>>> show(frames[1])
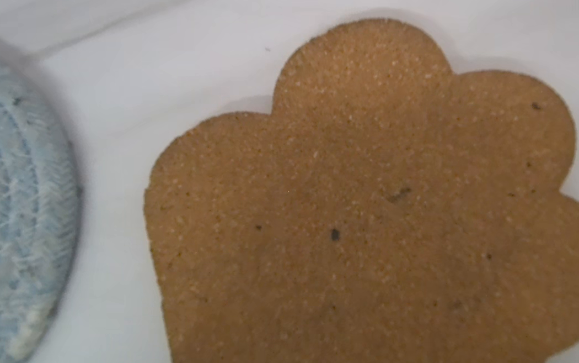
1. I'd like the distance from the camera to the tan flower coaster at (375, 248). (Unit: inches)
approx. 4 inches
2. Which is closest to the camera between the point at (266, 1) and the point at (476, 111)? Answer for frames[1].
the point at (476, 111)
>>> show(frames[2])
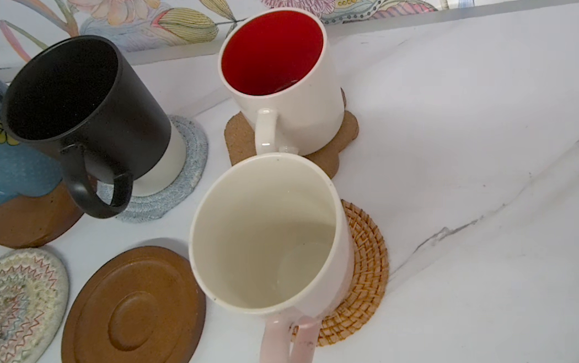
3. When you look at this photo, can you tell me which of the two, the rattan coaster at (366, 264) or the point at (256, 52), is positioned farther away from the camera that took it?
the point at (256, 52)
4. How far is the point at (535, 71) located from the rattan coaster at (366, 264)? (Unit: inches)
approx. 9 inches
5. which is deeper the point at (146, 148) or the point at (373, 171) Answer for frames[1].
the point at (146, 148)
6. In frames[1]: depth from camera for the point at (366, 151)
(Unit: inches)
approx. 4 inches
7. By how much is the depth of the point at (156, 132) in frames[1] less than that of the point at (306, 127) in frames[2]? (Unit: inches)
7 inches
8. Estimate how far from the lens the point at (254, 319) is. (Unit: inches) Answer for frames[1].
approx. 4 inches
